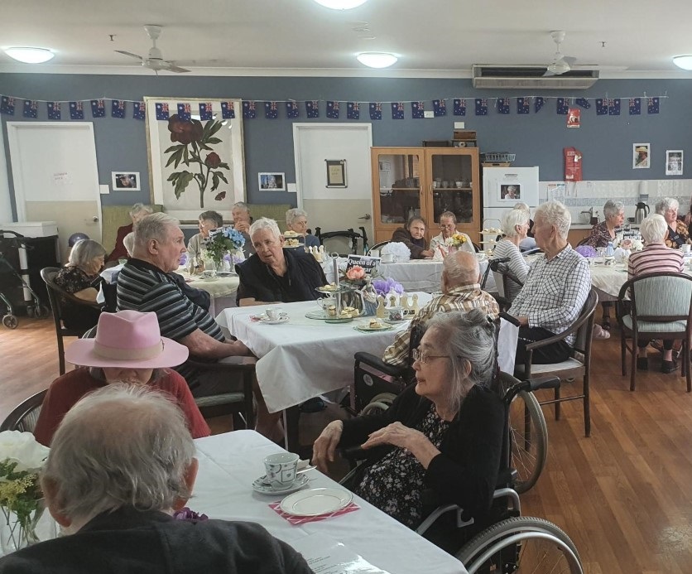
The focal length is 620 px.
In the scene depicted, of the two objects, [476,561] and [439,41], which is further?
[439,41]

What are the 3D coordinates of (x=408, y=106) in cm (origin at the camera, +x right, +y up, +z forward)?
(89, 256, 883)

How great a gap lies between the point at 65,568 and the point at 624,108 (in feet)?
32.5

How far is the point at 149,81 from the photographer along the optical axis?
8.36 m

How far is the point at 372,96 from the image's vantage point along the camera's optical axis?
345 inches

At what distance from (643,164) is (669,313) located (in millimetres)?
5864

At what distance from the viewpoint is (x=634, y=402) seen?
4109 mm

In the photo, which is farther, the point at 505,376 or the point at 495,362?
the point at 505,376

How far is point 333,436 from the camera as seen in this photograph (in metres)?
2.04

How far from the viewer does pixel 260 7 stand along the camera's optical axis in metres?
5.52

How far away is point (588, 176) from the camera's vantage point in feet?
30.2

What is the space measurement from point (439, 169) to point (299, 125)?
205 centimetres

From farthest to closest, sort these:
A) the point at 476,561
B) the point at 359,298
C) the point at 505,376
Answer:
the point at 359,298, the point at 505,376, the point at 476,561

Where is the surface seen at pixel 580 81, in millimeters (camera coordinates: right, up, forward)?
(3282, 2871, 8711)

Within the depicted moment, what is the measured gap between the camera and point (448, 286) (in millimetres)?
2922

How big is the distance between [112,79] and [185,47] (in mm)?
1760

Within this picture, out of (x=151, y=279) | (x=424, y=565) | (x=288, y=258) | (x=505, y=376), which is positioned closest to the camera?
(x=424, y=565)

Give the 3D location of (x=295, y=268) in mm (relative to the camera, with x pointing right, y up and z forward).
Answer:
(-343, 125, 4266)

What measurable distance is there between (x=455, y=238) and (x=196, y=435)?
4.36m

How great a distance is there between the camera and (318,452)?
204cm

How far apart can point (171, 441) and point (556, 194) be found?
29.5 ft

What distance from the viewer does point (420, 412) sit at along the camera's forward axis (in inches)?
79.0
